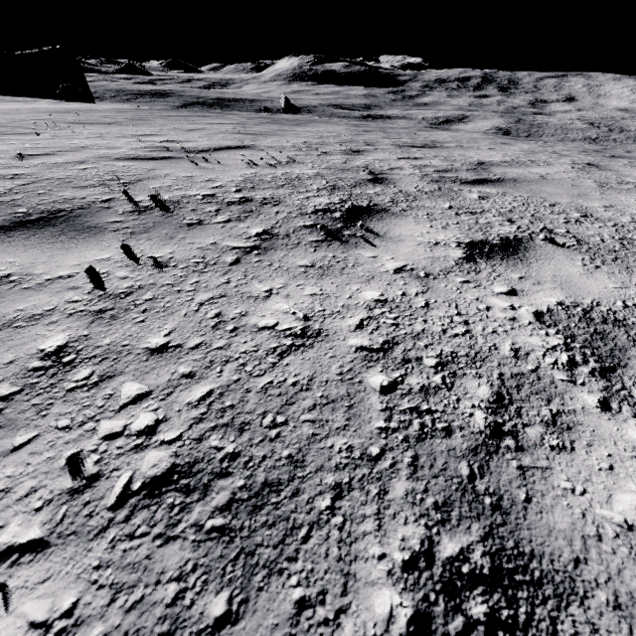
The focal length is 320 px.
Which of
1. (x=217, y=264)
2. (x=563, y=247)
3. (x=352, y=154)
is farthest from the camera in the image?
(x=352, y=154)

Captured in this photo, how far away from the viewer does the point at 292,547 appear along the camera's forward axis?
0.62 m

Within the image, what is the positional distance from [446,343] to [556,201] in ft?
9.82

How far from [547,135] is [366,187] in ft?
336

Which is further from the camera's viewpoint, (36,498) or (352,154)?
(352,154)

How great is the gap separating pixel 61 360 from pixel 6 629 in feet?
2.37

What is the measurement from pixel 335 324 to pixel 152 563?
0.88 meters

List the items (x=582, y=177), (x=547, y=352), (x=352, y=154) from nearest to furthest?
(x=547, y=352)
(x=582, y=177)
(x=352, y=154)

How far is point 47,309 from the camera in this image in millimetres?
1278

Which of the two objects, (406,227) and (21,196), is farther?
(21,196)

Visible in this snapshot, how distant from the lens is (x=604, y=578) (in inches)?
23.6

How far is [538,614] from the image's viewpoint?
553mm

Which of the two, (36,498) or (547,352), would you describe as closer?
(36,498)

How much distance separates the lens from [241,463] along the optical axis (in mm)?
765

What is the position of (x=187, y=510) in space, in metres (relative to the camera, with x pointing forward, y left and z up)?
(0.67, 0.28, -0.41)

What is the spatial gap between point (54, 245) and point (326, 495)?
6.67 ft

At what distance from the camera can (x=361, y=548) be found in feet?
2.06

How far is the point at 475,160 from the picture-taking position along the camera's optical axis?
18.3 feet

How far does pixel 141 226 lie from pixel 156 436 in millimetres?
1756

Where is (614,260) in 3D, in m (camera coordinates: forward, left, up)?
(1.91, -1.78, 0.34)

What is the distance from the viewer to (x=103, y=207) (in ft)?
7.84

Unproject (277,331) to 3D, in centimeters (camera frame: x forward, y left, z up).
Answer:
(121, 15, -5)

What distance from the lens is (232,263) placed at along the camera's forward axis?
66.6 inches
